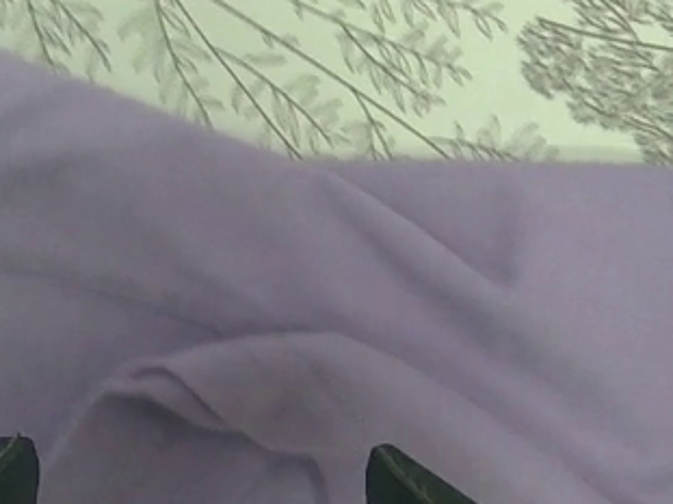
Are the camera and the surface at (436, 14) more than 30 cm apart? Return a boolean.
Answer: False
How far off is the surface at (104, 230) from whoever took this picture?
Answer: Roughly 19.9 cm.
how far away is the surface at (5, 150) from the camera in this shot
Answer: Roughly 19.8 cm.
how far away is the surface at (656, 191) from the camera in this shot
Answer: Roughly 20.6 cm.
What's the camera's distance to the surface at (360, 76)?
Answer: Roughly 20.3 cm.
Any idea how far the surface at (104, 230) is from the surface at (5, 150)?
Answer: Roughly 3.1 cm.
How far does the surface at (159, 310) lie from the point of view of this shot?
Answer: Roughly 19.9 cm.
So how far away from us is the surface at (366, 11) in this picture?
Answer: Roughly 20.3 cm.
